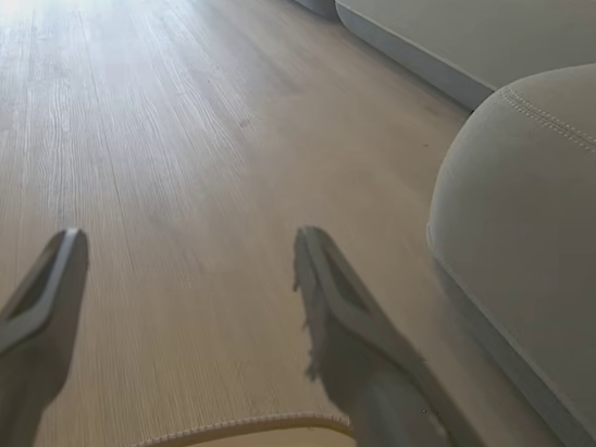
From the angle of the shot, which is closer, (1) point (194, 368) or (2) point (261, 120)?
(1) point (194, 368)

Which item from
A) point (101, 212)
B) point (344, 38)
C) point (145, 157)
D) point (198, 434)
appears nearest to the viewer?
point (198, 434)

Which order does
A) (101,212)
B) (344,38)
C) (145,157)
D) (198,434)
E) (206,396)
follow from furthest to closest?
(344,38) > (145,157) > (101,212) > (206,396) > (198,434)

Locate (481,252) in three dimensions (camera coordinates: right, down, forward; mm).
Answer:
(203, 32, 650)

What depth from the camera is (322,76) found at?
4.757 feet

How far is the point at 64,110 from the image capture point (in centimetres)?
122.7

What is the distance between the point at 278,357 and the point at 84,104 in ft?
2.85

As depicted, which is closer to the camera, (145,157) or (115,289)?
(115,289)

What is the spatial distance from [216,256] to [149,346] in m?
0.20

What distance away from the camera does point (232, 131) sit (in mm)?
1186

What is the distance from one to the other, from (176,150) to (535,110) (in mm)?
718

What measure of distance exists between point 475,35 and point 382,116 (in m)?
0.26

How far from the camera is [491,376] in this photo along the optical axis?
72.9cm

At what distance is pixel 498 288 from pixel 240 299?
338mm

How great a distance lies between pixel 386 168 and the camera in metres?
1.10

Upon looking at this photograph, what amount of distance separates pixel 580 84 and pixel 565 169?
113 mm

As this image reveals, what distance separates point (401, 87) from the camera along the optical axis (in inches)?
55.58

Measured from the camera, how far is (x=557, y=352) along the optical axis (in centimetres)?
57.1

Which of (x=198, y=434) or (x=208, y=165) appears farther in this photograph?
(x=208, y=165)

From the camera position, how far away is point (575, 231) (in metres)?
0.53

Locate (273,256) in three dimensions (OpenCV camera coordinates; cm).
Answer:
(-4.1, 5.1, 86.6)

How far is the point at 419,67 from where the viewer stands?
4.522 feet

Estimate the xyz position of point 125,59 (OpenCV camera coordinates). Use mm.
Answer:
(-505, -484, 1497)
